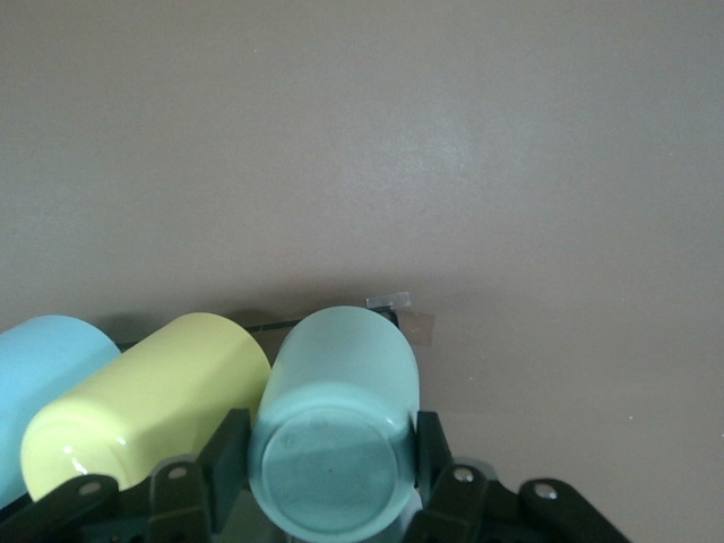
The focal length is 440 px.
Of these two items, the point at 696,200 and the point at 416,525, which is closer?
the point at 416,525

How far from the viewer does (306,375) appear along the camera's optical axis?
14.5 centimetres

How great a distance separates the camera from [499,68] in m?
0.291

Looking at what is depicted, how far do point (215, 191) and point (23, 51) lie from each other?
158 mm

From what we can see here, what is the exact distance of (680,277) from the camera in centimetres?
30.4

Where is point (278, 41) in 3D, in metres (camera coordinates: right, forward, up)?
(-0.057, 0.291, 0.155)

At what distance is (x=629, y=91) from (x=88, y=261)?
0.391m

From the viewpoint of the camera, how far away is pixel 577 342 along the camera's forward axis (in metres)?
0.310

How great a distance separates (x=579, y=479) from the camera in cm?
32.1

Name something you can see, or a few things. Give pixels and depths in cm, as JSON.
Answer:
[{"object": "yellow cup", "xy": [147, 395], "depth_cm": 16.5}, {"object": "light blue cup", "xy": [45, 373], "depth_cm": 19.3}, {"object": "pale mint green cup", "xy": [341, 395], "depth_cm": 13.4}]

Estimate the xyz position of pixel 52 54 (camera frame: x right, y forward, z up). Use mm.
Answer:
(-211, 293, 147)

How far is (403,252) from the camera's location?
0.999 ft

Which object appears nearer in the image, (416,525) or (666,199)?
(416,525)

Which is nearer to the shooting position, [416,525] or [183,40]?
[416,525]

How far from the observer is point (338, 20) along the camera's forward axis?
0.948 ft

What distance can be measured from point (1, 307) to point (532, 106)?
15.68 inches

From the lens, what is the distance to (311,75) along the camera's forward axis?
0.960ft

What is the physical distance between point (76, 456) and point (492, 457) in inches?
10.51
